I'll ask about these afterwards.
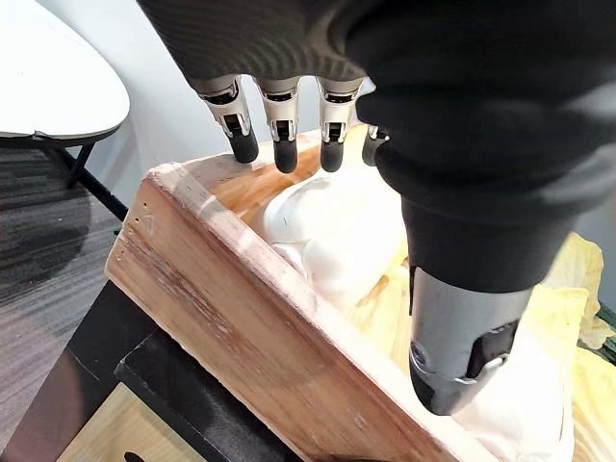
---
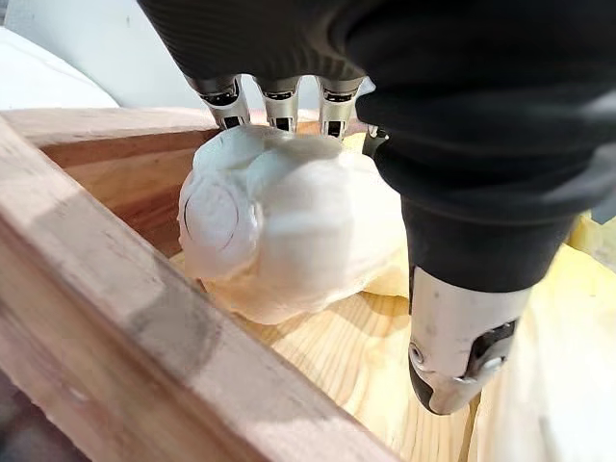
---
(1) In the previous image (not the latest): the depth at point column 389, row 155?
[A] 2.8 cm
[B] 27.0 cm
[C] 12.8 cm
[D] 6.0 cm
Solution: D
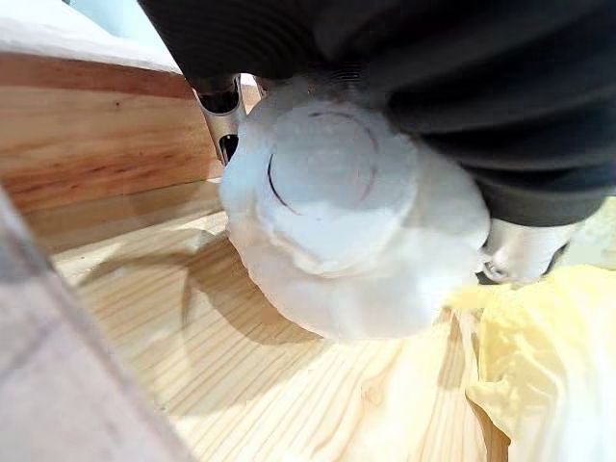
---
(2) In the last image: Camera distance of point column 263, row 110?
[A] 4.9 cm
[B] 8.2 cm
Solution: B
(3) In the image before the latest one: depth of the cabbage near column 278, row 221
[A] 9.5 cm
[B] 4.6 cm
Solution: A
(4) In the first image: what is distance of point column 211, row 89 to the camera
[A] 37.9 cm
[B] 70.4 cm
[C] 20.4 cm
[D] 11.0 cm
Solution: D
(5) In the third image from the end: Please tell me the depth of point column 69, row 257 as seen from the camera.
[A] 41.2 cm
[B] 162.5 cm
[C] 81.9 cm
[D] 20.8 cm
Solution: C
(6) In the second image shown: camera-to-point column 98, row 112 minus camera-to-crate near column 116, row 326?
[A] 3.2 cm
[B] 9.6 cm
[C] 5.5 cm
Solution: C
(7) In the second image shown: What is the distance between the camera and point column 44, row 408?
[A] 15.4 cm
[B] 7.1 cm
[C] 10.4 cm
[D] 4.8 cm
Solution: B
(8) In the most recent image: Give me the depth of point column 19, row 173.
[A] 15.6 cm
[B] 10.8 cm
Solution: B
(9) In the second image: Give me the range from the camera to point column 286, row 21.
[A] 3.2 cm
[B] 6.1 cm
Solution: B
